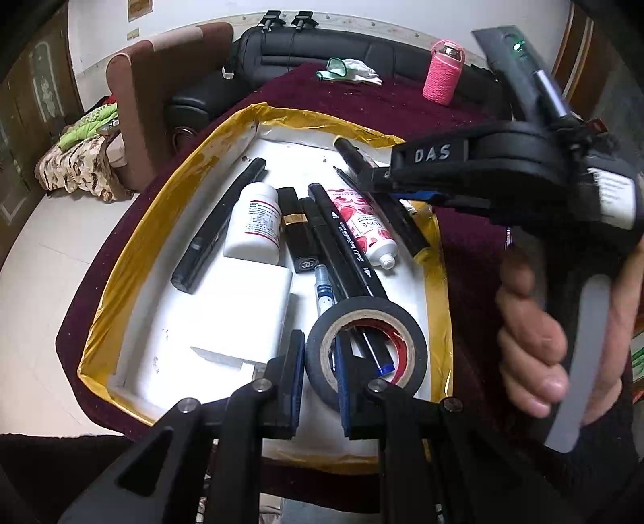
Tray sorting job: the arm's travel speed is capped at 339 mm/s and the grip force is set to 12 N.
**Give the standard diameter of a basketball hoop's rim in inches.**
18 inches

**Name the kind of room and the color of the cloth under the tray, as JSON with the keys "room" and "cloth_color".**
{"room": "living room", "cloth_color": "dark maroon"}

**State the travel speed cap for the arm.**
339 mm/s

**Find the depth of the marker at 407,226. Round it.**
15 centimeters

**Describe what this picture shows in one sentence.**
A black gripper reaches over a yellow-edged white tray of pens, a bottle, a tube and a roll of tape, while a hand holds a black device at the right.

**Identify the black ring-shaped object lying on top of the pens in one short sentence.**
It is a roll of black tape.

